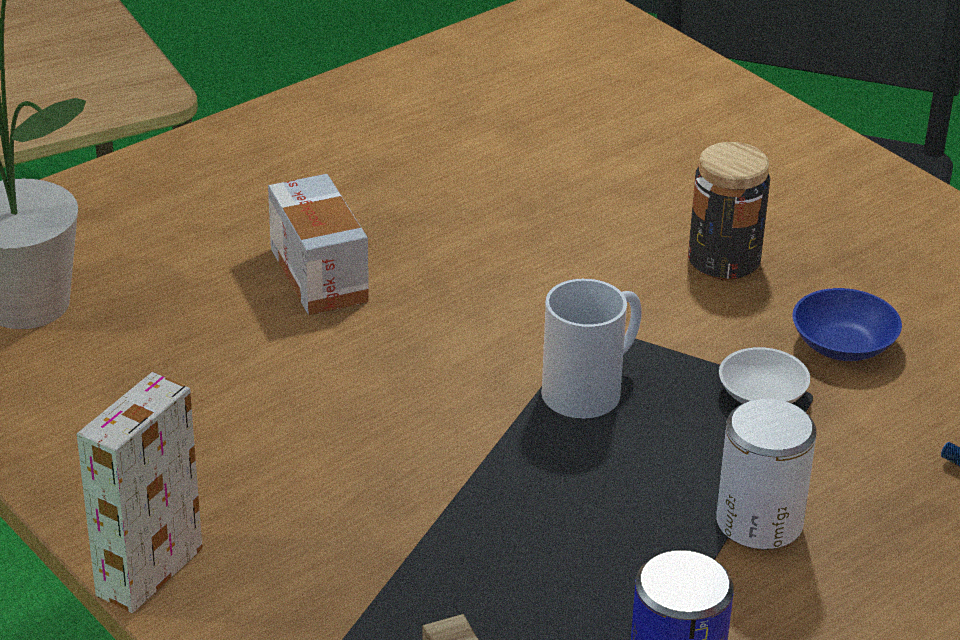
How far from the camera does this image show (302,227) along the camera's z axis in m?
2.079

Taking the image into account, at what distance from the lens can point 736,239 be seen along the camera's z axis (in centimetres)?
212.0

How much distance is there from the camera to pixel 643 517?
1867 mm

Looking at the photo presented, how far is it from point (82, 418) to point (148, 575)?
0.247m

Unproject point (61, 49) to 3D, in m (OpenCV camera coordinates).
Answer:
(-0.611, -0.395, 3.184)

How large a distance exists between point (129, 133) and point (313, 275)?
1.049 metres

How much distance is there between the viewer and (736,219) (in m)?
2.106

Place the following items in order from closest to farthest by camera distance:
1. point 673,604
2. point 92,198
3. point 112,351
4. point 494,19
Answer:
point 673,604
point 112,351
point 92,198
point 494,19

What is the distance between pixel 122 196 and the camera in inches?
88.77

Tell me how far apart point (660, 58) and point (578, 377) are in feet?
2.203

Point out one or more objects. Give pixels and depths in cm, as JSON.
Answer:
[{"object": "can", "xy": [765, 473], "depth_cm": 178.2}]

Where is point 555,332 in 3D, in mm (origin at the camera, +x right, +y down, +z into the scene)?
(67, 11, 1931)

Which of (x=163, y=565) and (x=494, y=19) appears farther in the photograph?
(x=494, y=19)

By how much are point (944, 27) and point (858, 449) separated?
1097 mm

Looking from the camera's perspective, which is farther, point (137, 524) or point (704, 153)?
point (704, 153)

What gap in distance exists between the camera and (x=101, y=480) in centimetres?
169.2

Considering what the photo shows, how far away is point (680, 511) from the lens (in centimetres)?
187.4

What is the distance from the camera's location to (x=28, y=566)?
297.1cm
